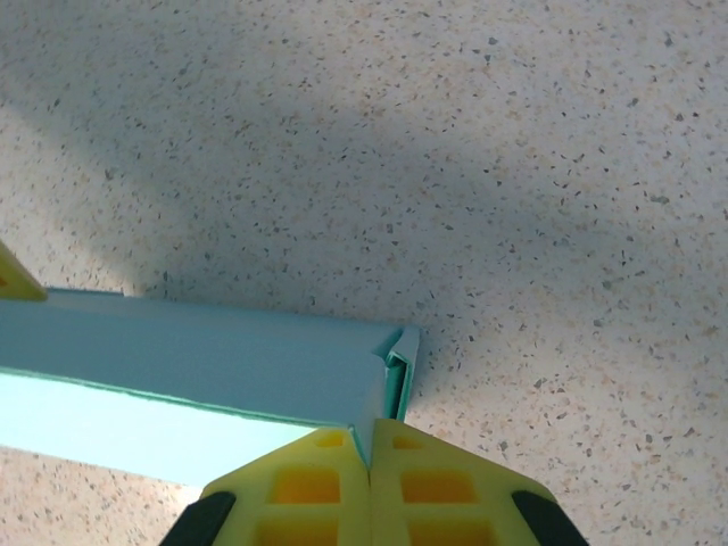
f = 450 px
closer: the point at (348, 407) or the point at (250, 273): The point at (348, 407).
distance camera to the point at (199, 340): 11 cm.
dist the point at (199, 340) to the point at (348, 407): 4 cm.
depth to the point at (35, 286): 14 cm.
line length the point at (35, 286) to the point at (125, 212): 12 cm.
